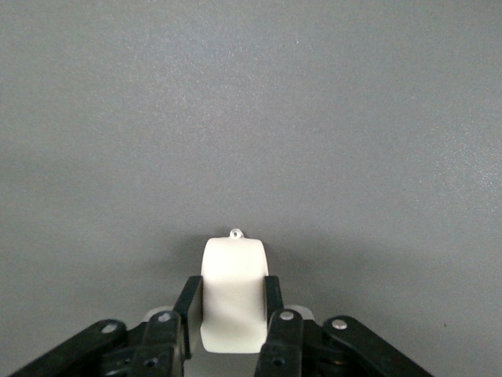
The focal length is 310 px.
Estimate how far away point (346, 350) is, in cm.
9.9
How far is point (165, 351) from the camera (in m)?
0.092
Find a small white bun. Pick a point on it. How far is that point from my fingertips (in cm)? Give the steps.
Where the fingertips would meet: pixel (234, 307), depth ≈ 16.4 cm
Small white bun: pixel (232, 282), depth ≈ 15.1 cm
Ahead = object depth − fingertip depth = 15.1 − 16.4 = -1.3 cm
Right of the fingertips ≈ 0.0 cm
Down from the fingertips ≈ -1.7 cm
Distance = √(ahead² + right² + down²) = √((-1.3)² + 0.0² + (-1.7)²) = 2.1 cm
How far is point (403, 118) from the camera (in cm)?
18.1
